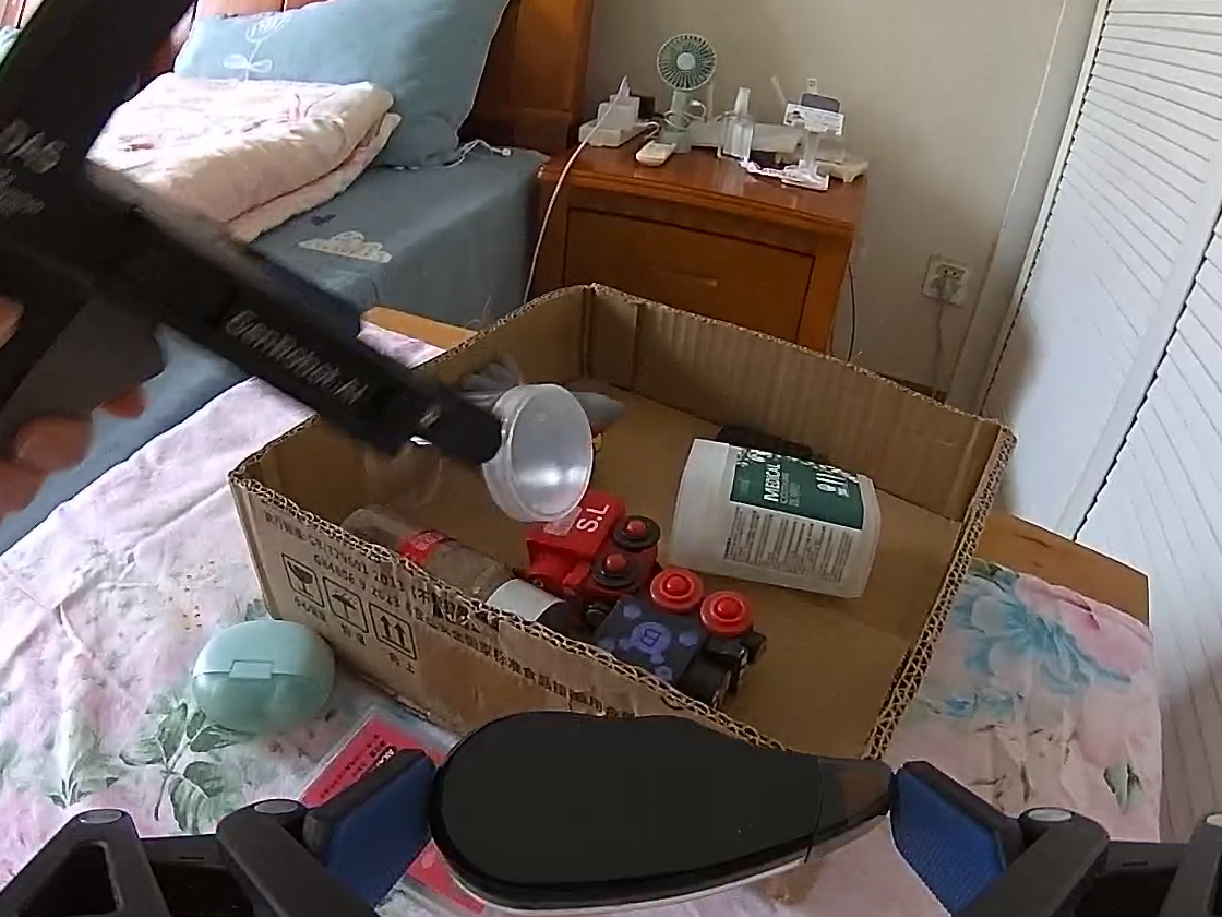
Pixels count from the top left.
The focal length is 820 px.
* **the red toy train at (x=608, y=562) camera range:** 30.9 centimeters
* **the white wipes canister at (x=782, y=519) actual length:** 8.3 centimeters
* **the dark blue toy at (x=662, y=644) depth estimate:** 28.5 centimeters
* **Euclidean the dark blue toy at (x=662, y=644)–the bed at (x=346, y=158):** 103.7 centimeters
* **the red toy train at (x=608, y=562) / the white wipes canister at (x=782, y=519) distance:** 7.1 centimeters
* **the bed at (x=346, y=158) distance from lens:** 98.3 centimeters
* **straight-line distance the wooden nightstand at (x=706, y=235) to the mint-green oval case at (x=264, y=677):** 100.2 centimeters
